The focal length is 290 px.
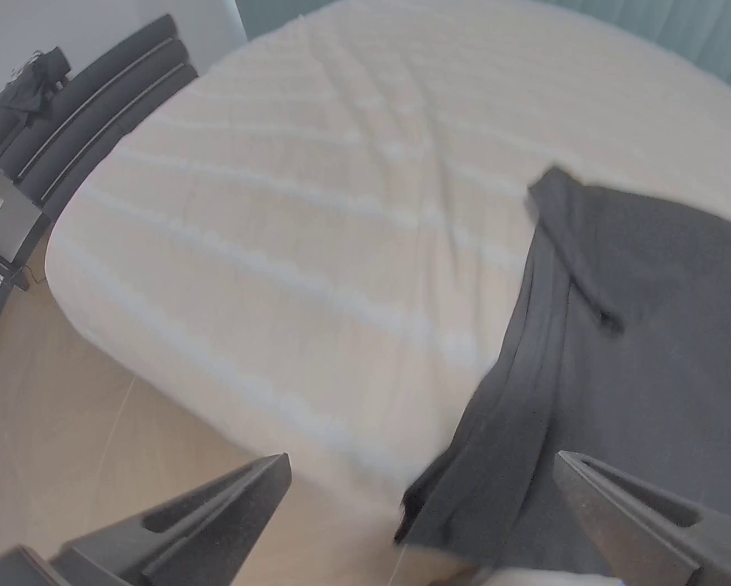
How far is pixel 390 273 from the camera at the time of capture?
0.646 ft

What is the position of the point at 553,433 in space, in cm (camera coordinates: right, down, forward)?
(10.4, 7.9, 12.9)

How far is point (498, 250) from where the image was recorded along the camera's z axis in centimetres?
19.1

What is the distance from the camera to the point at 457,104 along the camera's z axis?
11.42 inches

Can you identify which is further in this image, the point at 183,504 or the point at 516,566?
the point at 516,566

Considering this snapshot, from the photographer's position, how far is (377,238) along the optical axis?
213 millimetres

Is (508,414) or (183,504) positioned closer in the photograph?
(183,504)

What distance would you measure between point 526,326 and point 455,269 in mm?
60

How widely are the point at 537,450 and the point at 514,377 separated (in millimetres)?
44

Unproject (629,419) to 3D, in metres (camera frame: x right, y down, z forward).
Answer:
(0.159, 0.076, 0.120)

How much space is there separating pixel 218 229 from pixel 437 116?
24.5 centimetres

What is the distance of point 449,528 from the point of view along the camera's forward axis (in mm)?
119

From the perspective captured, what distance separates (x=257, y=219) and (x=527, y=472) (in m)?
0.267

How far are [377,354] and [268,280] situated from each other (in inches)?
3.88

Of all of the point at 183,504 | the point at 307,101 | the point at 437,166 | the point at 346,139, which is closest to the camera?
the point at 183,504

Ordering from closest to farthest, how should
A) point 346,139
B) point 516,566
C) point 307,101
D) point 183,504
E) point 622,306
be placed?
point 183,504, point 516,566, point 622,306, point 346,139, point 307,101

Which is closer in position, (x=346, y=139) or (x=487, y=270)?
(x=487, y=270)

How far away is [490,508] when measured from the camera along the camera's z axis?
0.385ft

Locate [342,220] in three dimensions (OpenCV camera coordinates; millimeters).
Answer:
(-19, -56, 226)

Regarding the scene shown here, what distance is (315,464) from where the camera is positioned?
149 millimetres

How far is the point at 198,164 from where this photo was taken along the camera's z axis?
0.306 meters

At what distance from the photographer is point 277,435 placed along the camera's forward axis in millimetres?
161

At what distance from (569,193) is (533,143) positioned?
0.281 ft
